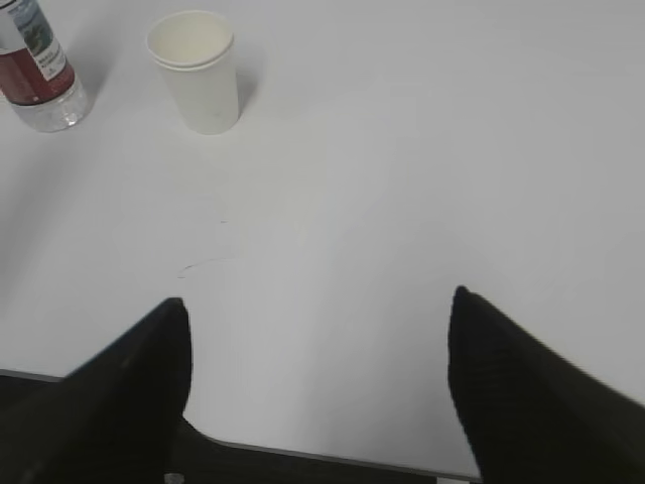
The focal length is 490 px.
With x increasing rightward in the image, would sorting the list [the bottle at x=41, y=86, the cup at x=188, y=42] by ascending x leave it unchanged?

yes

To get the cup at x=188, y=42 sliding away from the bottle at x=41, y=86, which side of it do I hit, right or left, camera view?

left

